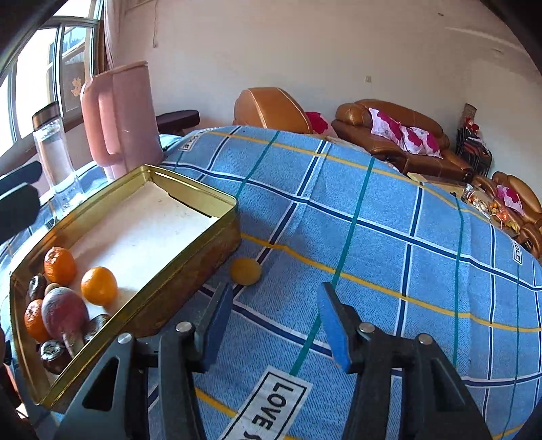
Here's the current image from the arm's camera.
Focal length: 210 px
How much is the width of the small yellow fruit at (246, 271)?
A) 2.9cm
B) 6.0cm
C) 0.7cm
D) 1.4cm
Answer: A)
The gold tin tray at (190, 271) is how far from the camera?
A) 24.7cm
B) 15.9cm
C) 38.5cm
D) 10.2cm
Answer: B)
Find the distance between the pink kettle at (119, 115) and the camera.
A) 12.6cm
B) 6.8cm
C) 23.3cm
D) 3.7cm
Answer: C)
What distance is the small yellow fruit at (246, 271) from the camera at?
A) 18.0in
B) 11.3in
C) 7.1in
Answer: C)
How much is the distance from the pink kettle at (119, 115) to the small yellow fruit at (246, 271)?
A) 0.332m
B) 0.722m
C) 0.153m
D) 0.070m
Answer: A)
